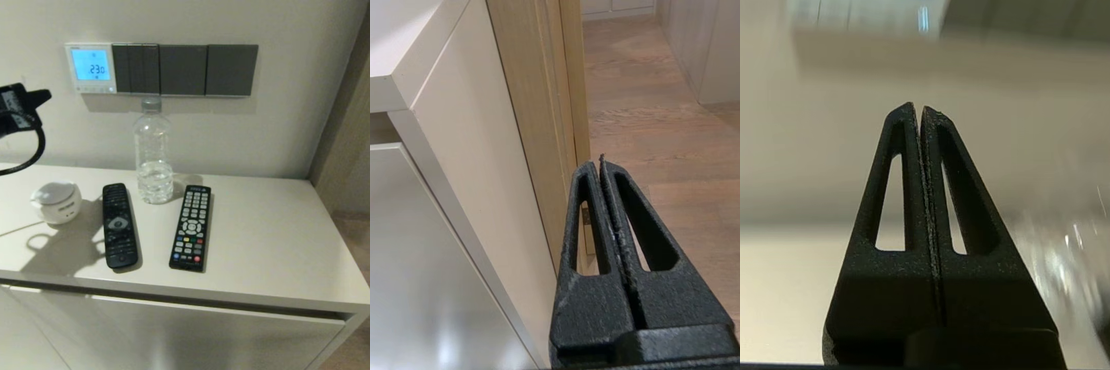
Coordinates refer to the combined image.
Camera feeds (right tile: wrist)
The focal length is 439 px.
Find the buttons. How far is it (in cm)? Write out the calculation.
Location: (854, 12)
Endpoints: (792, 7), (930, 19)
Span in the image = √((930 − 792)² + (19 − 7)²) = 139 px
Real span ≈ 8.2 cm
Distance from the camera = focal length × real span / span in the image = 439 × 8.2 / 139 = 25.9 cm
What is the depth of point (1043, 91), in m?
0.348
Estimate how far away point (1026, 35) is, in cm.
28.8
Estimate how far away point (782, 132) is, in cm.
32.2
